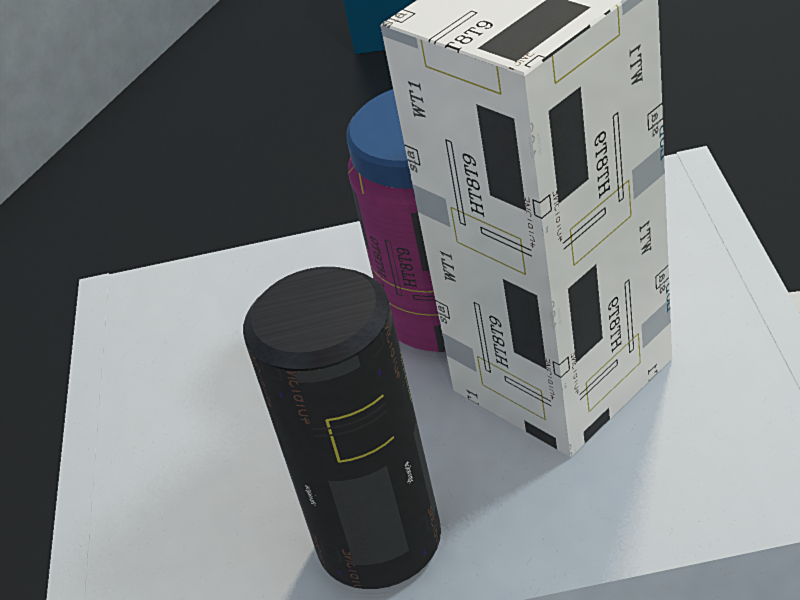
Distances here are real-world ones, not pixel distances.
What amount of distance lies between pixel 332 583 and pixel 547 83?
224 mm

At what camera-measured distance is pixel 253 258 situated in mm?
702

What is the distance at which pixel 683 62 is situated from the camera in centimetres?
334.2

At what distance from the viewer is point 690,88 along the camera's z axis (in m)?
3.249

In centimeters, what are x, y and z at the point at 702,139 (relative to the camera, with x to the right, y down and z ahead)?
(72.5, -38.4, 308.0)

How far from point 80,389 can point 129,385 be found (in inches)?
1.00

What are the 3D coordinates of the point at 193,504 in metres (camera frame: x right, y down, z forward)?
(-0.092, 0.091, 0.575)

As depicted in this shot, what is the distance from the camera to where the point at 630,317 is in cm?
54.8

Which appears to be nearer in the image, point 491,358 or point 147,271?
point 491,358

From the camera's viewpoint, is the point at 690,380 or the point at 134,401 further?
the point at 134,401

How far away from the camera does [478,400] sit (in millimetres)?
588

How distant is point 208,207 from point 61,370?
60.0cm

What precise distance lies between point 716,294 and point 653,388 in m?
0.069

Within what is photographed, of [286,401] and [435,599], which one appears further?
[435,599]

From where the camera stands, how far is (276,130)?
3.426 metres

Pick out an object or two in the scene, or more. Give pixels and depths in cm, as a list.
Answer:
- box [540,200]: 46.6 cm

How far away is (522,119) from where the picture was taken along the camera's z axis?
0.446 m

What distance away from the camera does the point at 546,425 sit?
557 mm
